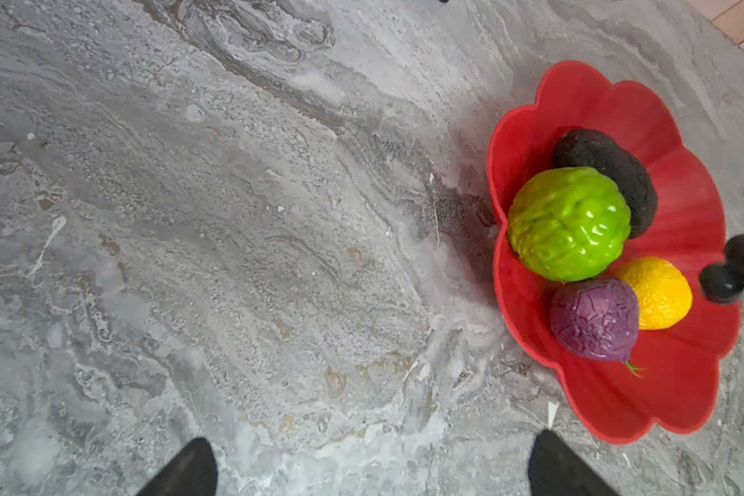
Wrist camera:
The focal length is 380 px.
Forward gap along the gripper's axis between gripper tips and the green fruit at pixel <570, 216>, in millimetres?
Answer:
approximately 162 millimetres
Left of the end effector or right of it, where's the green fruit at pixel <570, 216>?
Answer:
right
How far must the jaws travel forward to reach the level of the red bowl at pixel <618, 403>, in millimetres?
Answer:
approximately 134 millimetres
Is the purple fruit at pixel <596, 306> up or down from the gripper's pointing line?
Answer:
down
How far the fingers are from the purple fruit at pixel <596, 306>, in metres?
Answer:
approximately 0.208 metres
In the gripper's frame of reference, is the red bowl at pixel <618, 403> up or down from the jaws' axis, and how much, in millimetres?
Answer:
138 millimetres down
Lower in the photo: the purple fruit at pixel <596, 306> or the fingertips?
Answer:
the fingertips
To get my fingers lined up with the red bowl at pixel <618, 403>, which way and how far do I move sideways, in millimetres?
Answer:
182 millimetres right
